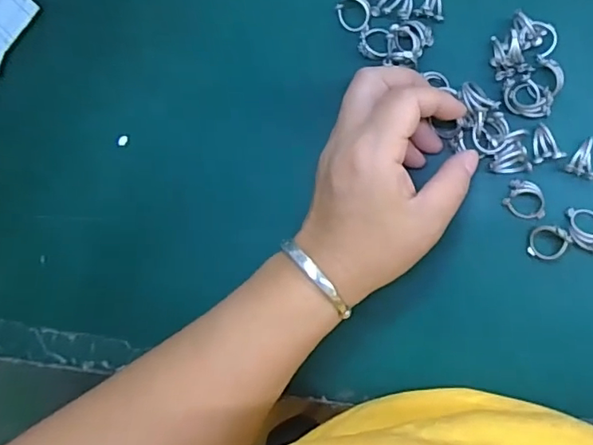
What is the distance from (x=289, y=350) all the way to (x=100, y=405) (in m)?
0.085

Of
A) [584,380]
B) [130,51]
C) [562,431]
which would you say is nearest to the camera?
[562,431]

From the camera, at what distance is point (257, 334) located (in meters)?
0.261

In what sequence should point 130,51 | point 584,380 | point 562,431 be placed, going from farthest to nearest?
point 130,51 > point 584,380 > point 562,431

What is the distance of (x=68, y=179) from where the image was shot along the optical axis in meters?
0.375

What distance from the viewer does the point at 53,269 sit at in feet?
1.258

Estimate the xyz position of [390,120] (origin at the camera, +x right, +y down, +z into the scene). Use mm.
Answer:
(47, -51, 249)

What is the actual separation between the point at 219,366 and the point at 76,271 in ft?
0.554

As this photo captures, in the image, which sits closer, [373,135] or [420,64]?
[373,135]

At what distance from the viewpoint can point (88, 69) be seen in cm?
36.9

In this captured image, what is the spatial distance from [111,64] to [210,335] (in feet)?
0.659

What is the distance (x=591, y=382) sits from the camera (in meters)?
0.277

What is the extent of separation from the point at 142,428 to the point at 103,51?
23.9 cm

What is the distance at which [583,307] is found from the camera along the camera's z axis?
0.912ft

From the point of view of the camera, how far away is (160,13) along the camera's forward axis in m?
0.354

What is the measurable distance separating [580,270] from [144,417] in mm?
228

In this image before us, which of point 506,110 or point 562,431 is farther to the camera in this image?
point 506,110

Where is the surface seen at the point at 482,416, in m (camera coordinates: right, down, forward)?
(0.088, 0.090, 0.248)

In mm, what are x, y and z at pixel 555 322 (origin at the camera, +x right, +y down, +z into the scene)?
(145, 56, 282)

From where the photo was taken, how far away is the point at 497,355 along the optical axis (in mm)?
293

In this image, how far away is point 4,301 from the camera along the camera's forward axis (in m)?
0.402

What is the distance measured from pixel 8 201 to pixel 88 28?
0.126m

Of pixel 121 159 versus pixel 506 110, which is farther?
pixel 121 159
